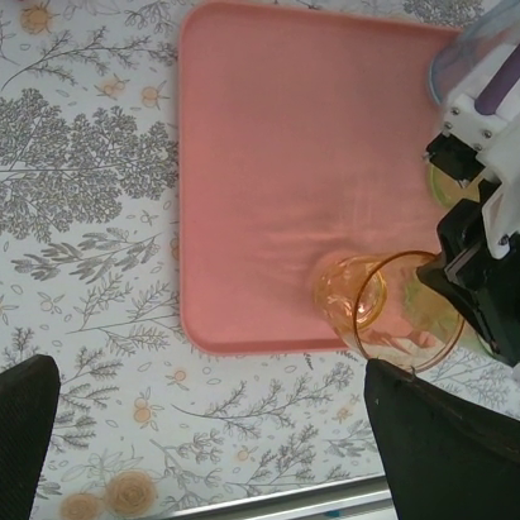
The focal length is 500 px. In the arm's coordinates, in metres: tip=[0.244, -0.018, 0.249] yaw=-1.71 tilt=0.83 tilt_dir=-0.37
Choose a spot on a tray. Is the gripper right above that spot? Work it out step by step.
Tray: pixel (286, 152)
Where the gripper would land: (137, 309)
Offset right in the image ≈ 0.120 m
Offset up in the image ≈ 0.125 m
Image right, in the arm's axes = (cos(yaw), sin(yaw)) = (cos(-1.71), sin(-1.71)) = (-0.139, -0.990)
Image up, in the arm's axes = (-sin(yaw), cos(yaw)) = (0.990, -0.139)
Move = offset right · image right + offset up · image up = 0.120 · (-0.139, -0.990) + 0.125 · (0.990, -0.139) = (0.107, -0.136) m
New position = tip + move = (0.244, -0.018) + (0.107, -0.136) = (0.351, -0.154) m
Distance to move = √(0.107² + (-0.136)²) = 0.173 m
Lined up (within 0.02 m)? 0.173 ≥ 0.02, so no
